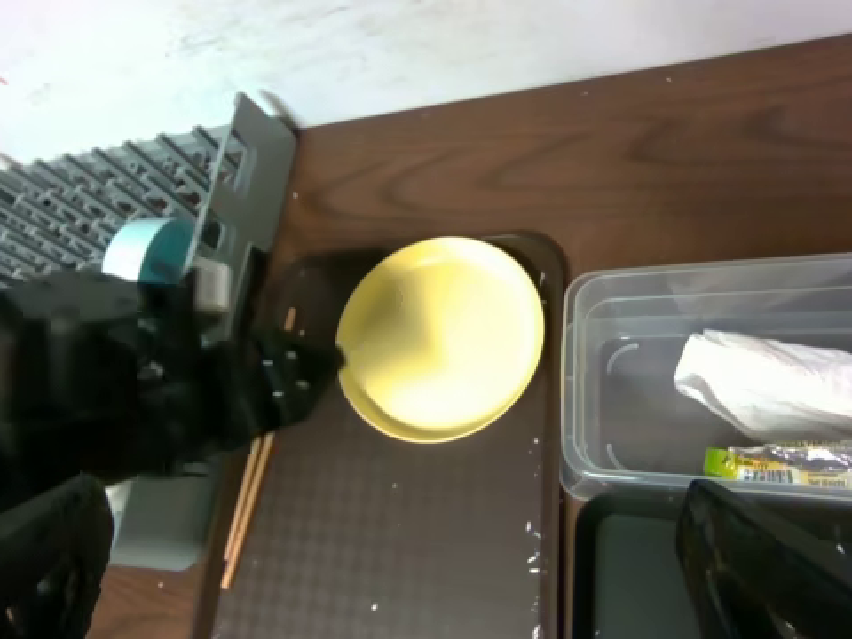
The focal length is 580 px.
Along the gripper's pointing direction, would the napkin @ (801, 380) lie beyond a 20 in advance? No
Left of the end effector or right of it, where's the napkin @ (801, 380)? right
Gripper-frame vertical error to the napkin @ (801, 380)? 4.7 in down
